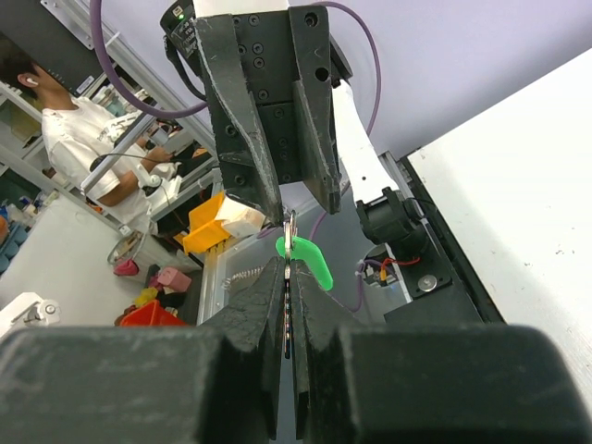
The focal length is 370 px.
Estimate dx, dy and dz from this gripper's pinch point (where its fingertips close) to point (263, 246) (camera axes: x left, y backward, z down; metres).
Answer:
(0.075, -0.771, 0.046)

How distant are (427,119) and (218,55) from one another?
721 mm

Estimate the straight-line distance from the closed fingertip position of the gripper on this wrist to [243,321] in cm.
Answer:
6.8

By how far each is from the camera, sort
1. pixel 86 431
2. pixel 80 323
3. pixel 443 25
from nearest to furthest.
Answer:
pixel 86 431 → pixel 443 25 → pixel 80 323

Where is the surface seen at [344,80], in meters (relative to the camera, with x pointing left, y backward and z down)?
(-0.078, -0.563, -0.218)

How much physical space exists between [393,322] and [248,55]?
0.490 metres

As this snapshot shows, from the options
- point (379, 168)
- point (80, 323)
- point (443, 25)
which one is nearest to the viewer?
point (379, 168)

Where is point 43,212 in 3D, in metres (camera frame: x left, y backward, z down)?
(1.697, -2.444, -0.057)

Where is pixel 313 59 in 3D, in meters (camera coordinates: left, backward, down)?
(-0.010, -0.196, -0.087)

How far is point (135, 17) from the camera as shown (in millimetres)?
628

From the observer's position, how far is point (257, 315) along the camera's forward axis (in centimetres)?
8.6

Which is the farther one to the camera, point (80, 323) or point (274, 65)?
point (80, 323)

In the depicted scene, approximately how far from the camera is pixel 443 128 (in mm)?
827

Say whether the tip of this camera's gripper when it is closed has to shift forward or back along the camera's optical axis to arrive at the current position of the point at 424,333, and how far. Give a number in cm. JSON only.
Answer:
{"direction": "back", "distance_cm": 11.6}

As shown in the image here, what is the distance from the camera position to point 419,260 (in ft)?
2.018

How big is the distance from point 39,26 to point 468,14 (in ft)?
2.792

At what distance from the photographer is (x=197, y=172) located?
145.6 cm

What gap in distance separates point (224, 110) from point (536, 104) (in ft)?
2.270

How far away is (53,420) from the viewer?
0.093 feet

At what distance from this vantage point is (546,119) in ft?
2.092

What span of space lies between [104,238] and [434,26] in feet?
8.843

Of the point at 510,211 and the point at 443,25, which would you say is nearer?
the point at 510,211

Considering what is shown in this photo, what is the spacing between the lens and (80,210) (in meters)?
2.696

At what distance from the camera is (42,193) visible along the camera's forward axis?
272.8 centimetres

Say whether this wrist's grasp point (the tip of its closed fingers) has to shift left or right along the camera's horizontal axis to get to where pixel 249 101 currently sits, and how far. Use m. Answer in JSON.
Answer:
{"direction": "left", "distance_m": 0.020}

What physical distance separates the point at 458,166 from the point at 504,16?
0.957 feet
